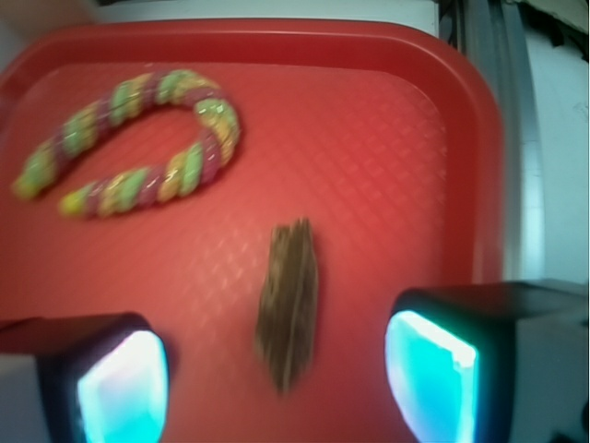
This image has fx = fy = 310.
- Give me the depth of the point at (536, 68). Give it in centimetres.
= 16.6
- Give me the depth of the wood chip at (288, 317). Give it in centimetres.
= 12.2
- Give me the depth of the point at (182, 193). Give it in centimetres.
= 14.7
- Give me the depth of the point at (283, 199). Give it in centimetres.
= 14.7
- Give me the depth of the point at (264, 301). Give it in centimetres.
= 12.8
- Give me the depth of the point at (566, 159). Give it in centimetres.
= 15.2
